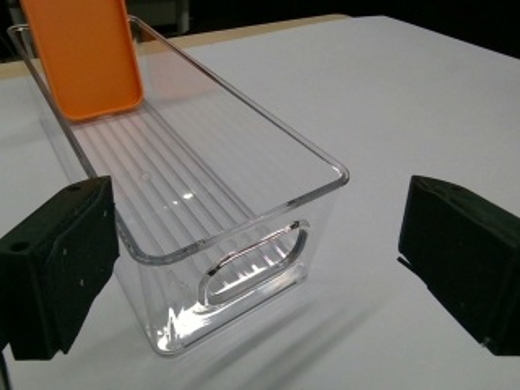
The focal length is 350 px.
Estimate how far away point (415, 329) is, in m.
0.18
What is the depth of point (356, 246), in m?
0.22
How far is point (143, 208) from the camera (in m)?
0.23
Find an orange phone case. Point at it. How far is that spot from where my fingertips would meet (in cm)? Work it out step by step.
Where the fingertips would meet: at (268, 201), depth ≈ 11.2 cm
Orange phone case: at (80, 28), depth ≈ 28.1 cm
Forward = object depth - fingertip depth = 28.1 - 11.2 = 16.9 cm
Right of the fingertips ≈ -13.5 cm
Down from the fingertips ≈ -13.6 cm
Total distance = sqrt(forward^2 + right^2 + down^2) = sqrt(16.9^2 + (-13.5)^2 + (-13.6)^2) = 25.6 cm
